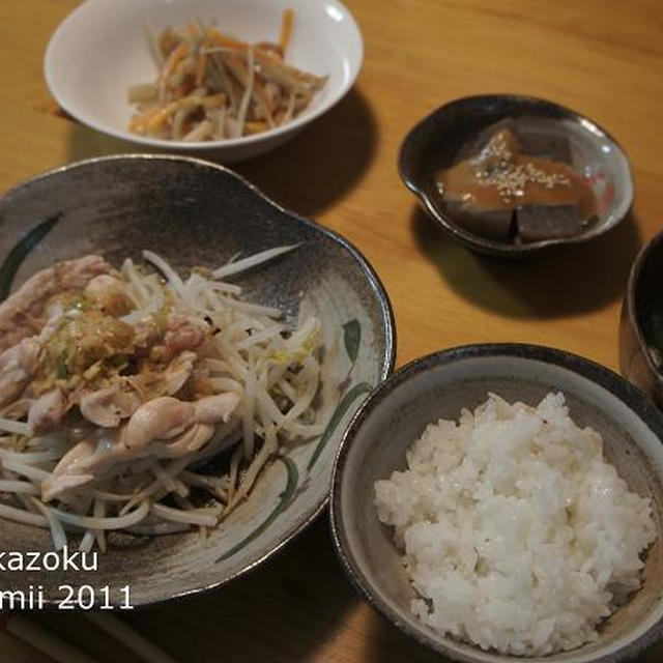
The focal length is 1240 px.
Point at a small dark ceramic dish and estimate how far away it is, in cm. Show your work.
Pixel: (529, 119)
Edge pixels: (401, 148), (631, 175)
Size in pixels = √((631 − 401)² + (175 − 148)²) = 232 px
Actual size ≈ 10.4 cm
Depth = focal length × actual size ÷ size in pixels = 1240 × 10.4 ÷ 232 = 55.6 cm
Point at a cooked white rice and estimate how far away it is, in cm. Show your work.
Pixel: (516, 528)
Edge pixels: (412, 445), (615, 605)
Size in pixels = √((615 − 412)² + (605 − 445)²) = 258 px
Actual size ≈ 8.4 cm
Depth = focal length × actual size ÷ size in pixels = 1240 × 8.4 ÷ 258 = 40.4 cm
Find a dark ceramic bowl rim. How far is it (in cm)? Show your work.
Pixel: (489, 242)
Edge pixels: (400, 172), (632, 193)
Size in pixels = √((632 − 400)² + (193 − 172)²) = 233 px
Actual size ≈ 9.7 cm
Depth = focal length × actual size ÷ size in pixels = 1240 × 9.7 ÷ 233 = 51.6 cm
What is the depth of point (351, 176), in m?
0.573
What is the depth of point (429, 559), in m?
0.404
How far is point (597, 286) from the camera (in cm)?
52.6
